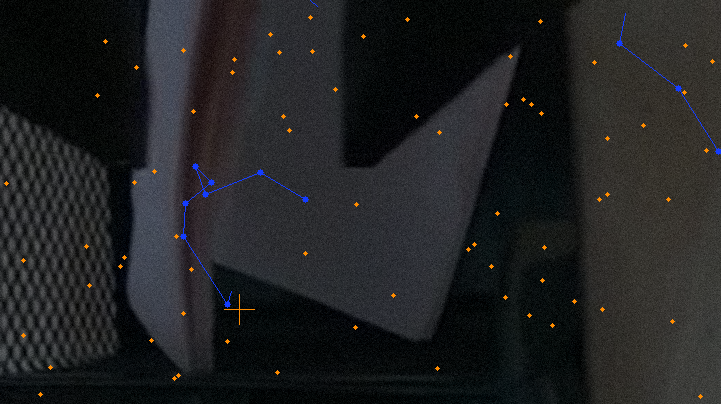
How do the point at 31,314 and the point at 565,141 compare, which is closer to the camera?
the point at 565,141
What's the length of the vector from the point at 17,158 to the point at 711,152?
roughly 15.1 centimetres
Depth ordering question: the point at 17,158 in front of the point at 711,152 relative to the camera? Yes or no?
no
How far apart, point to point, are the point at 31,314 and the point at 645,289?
roughly 13.5 centimetres
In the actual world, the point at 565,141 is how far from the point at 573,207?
roughly 1.2 centimetres
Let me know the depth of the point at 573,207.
roughly 16.4 centimetres
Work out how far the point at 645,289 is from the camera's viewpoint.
roughly 15.8 centimetres
